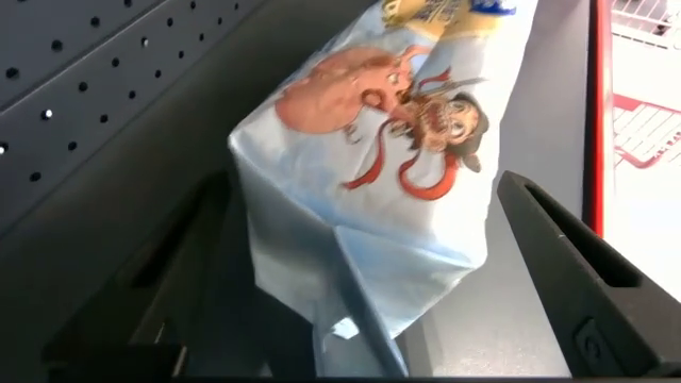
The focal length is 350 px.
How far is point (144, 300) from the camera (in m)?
0.075
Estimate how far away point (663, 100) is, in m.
0.618
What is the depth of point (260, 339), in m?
0.168
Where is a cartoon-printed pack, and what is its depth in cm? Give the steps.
Pixel: (365, 148)
Edges: (239, 124), (495, 175)
Size in pixels = √((495 − 239)² + (175 − 124)²) = 261 px
Real size ≈ 7.3 cm
Distance = focal length × real size ÷ size in pixels = 350 × 7.3 ÷ 261 = 9.8 cm
